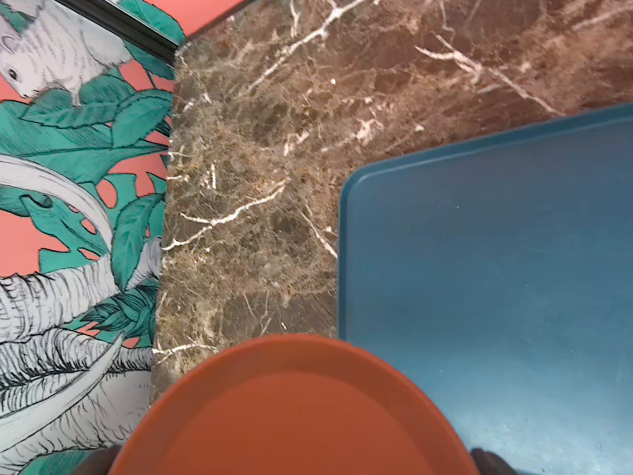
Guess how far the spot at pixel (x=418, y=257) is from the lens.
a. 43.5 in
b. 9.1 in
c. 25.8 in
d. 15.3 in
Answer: d
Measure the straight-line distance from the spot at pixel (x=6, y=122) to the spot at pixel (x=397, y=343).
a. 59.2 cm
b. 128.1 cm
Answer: a
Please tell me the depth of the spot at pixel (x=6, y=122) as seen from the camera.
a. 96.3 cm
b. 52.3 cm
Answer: b
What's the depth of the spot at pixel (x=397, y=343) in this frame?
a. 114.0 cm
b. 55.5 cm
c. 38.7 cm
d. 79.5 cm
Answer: c
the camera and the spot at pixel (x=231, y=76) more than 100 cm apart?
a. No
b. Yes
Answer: a
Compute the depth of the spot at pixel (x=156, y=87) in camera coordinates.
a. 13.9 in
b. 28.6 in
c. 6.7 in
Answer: b
